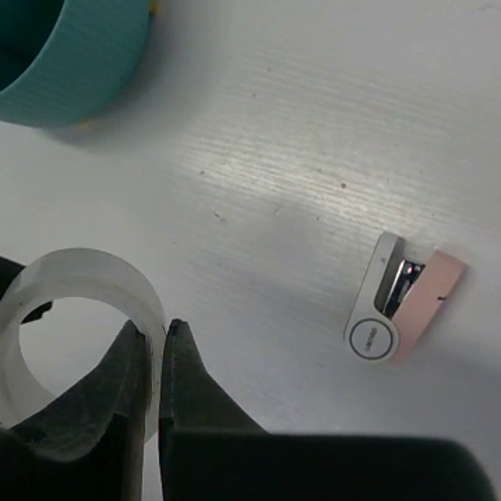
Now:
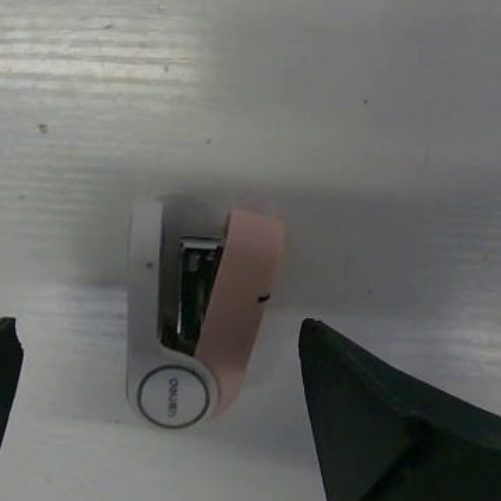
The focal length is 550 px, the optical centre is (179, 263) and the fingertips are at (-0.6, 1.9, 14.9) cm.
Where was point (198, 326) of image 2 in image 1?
[398, 304]
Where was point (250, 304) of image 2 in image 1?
[432, 300]
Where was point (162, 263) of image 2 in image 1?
[388, 266]
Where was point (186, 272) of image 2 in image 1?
[400, 273]
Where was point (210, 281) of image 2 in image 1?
[412, 281]
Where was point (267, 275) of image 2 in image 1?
[447, 286]
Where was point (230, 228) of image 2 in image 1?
[434, 256]
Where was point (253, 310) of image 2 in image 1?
[433, 303]
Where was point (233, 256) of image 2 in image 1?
[430, 271]
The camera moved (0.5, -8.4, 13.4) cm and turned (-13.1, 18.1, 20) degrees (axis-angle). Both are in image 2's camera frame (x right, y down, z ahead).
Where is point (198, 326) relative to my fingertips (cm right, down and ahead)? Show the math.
Same point in image 1: (398, 304)
Lens distortion: small
With the camera's turn undone = (398, 304) rotated by (13.1, -18.1, -20) degrees = (198, 136)
Shift in y = 136 - 326 = -190 px
Pixels from centre = 136 - 263 = -127 px
Depth = (focal length · move down - pixels from centre · move ahead) / shift = (550 · (-8.4) - (-127) · 13.4) / (-190) = (-4620 - (-1701.8)) / (-190) = -2918.2 / (-190) = 15.4 cm
Right of the camera = (x - centre x) · depth / focal length = (198 - 179) · 15.4 / 550 = 0.5 cm
Down from the camera = (y - centre y) · depth / focal length = (326 - 263) · 15.4 / 550 = 1.8 cm
From the fingertips = (right, down, depth) - fingertips = (0.5, 1.8, 15.4) - (-0.6, 1.9, 14.9) = (1.1, -0.1, 0.5) cm
If I closed now, would that point be between the fingertips? yes
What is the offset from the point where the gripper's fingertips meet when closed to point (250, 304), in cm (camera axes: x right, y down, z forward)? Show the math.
Same point in image 1: (432, 300)
Lens distortion: small
With the camera's turn undone = (432, 300) rotated by (13.1, -18.1, -20) degrees = (225, 122)
Shift in y = 122 - 304 = -182 px
Pixels from centre = 122 - 263 = -141 px
Depth = (focal length · move down - pixels from centre · move ahead) / shift = (550 · (-8.4) - (-141) · 13.4) / (-182) = (-4620 - (-1889.4)) / (-182) = -2730.6 / (-182) = 15.0 cm
Right of the camera = (x - centre x) · depth / focal length = (250 - 179) · 15.0 / 550 = 1.9 cm
Down from the camera = (y - centre y) · depth / focal length = (304 - 263) · 15.0 / 550 = 1.1 cm
From the fingertips = (right, down, depth) - fingertips = (1.9, 1.1, 15.0) - (-0.6, 1.9, 14.9) = (2.5, -0.8, 0.1) cm
If I closed now, would that point be between the fingertips? maybe
